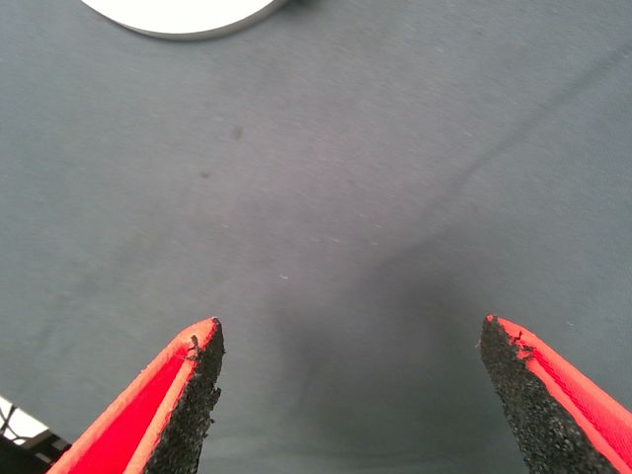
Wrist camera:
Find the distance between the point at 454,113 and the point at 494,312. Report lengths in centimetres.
8.3 centimetres
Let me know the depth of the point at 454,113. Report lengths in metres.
0.150 metres
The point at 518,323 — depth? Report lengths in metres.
0.156 metres
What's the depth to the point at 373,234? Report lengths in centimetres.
15.8 centimetres
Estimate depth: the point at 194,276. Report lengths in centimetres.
16.8 centimetres
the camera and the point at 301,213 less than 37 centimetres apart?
Yes
